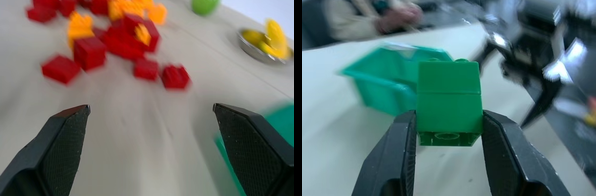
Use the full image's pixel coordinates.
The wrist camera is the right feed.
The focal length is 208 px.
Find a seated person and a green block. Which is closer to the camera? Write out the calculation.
Seated person: at (371, 9), depth: about 84.3 cm
Green block: at (449, 104), depth: about 9.8 cm
Compare the depths: 9.8 < 84.3
Answer: green block
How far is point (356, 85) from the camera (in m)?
0.373
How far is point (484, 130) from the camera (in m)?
0.093
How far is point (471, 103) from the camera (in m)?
0.099
